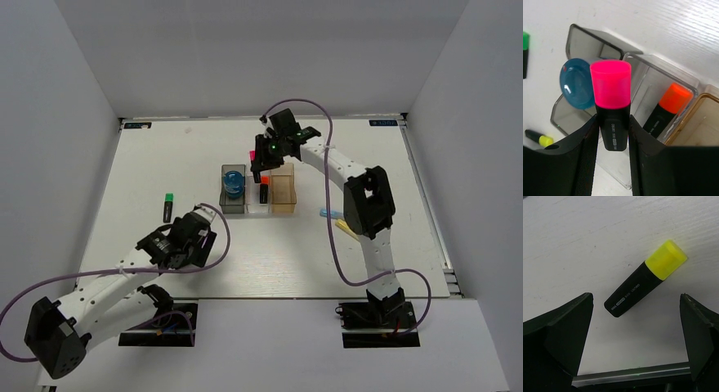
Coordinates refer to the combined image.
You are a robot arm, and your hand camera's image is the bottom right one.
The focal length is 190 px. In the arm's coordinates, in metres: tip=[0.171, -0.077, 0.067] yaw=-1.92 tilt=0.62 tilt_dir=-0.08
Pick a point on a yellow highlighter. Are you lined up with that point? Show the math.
Yellow highlighter: at (646, 279)
Going straight down, the gripper lands at: (645, 280)
Error right in the picture ≈ 0.000 m
Error up in the picture ≈ 0.001 m
Picture right, in the arm's axes = (cos(yaw), sin(yaw)) = (cos(-1.92), sin(-1.92)) = (-0.342, -0.940)
Picture up, in the arm's axes = (-sin(yaw), cos(yaw)) = (0.940, -0.342)
Move = error right × picture right + error up × picture up = 0.000 × (-0.342, -0.940) + 0.001 × (0.940, -0.342) = (0.001, 0.000) m
New position = tip + move = (0.171, -0.077) + (0.001, 0.000) = (0.172, -0.077) m
Distance to move = √(0.001² + 0.000²) = 0.001 m
Lined up (within 0.02 m)? 0.001 < 0.02, so yes
